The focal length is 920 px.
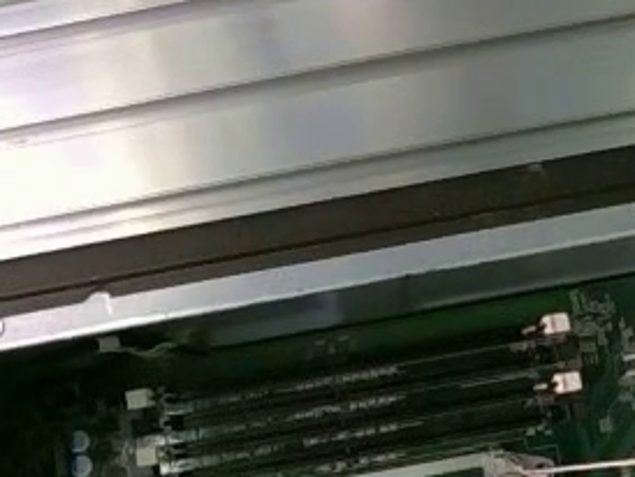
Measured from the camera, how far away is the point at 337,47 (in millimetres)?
383

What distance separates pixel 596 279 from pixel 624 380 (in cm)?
3.8

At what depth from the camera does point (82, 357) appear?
311mm

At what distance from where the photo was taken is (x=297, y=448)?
327 mm

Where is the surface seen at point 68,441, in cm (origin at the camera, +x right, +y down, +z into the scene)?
(-8.9, 7.3, 32.9)

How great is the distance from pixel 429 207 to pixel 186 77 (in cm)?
22.1

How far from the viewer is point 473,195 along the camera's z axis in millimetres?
188

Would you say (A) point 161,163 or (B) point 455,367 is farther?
(A) point 161,163

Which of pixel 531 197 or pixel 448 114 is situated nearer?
pixel 531 197

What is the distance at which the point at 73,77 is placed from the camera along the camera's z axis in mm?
392

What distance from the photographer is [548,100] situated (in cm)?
37.0

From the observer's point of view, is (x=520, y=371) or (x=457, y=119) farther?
(x=457, y=119)

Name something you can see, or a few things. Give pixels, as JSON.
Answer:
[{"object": "thin wire levers", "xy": [629, 461]}]

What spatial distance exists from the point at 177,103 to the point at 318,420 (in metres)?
0.146

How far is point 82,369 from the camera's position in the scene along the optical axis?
0.335 m

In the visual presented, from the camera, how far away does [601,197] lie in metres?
0.187

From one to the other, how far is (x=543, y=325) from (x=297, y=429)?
0.312 feet

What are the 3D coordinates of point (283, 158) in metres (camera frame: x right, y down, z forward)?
(-0.013, -0.032, 0.377)
